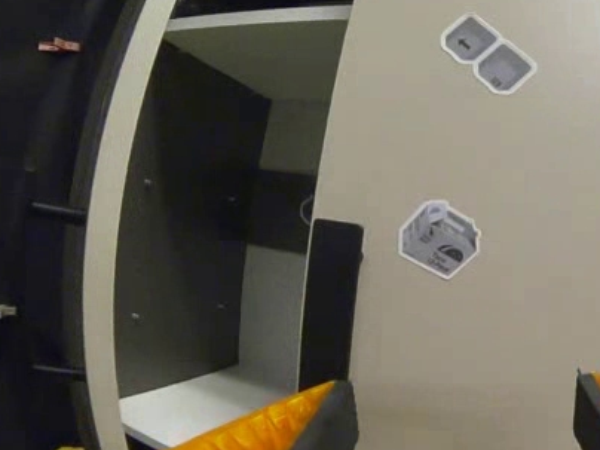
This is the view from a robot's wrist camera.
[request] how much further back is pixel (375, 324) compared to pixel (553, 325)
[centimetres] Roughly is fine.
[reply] 4 centimetres
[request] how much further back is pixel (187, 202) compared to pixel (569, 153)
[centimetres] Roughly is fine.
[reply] 32 centimetres
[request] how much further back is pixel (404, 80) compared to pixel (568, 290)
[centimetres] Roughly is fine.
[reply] 5 centimetres
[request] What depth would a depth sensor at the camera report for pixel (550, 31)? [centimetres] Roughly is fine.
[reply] 23 centimetres
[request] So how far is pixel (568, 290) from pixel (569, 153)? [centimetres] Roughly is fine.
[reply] 9 centimetres
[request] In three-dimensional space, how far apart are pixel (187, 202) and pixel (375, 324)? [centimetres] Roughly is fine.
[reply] 33 centimetres
